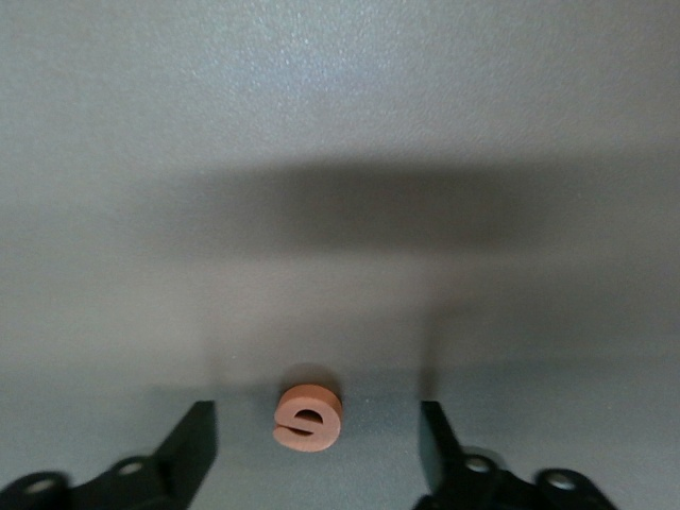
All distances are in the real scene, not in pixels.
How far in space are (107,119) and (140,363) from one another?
0.285 feet

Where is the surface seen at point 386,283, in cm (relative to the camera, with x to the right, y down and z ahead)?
(1.5, 0.8, 13.9)

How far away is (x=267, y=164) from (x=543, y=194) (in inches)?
3.42

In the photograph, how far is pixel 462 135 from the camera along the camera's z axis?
0.406 feet

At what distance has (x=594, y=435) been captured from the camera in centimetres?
15.5

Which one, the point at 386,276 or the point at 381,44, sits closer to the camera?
the point at 381,44

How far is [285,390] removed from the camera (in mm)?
155

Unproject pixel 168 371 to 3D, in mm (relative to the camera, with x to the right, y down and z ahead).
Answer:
(-66, 42, 154)

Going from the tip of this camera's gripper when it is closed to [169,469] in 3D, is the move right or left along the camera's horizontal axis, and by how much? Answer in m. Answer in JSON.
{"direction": "left", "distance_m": 0.039}

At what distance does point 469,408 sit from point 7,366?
0.578 feet

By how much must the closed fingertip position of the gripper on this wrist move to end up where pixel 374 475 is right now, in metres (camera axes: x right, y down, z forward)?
(0.023, 0.025, 0.001)

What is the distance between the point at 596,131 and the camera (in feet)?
0.399

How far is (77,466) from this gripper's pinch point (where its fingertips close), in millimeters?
104

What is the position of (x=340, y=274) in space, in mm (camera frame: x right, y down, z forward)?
(-1, 5, 139)

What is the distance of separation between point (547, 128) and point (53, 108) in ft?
0.495

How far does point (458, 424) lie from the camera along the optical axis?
156mm

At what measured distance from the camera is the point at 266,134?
12.6 cm

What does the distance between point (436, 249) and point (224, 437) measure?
111mm

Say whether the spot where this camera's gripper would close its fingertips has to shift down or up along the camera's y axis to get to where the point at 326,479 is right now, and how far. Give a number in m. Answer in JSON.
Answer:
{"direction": "down", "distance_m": 0.028}

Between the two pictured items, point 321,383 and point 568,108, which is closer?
point 568,108

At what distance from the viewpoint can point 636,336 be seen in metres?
0.141

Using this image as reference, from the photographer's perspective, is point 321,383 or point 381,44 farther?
point 321,383

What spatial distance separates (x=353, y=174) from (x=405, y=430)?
0.099 m

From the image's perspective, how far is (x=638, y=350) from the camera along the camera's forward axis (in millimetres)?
143

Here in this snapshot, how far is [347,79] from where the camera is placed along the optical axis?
0.395ft
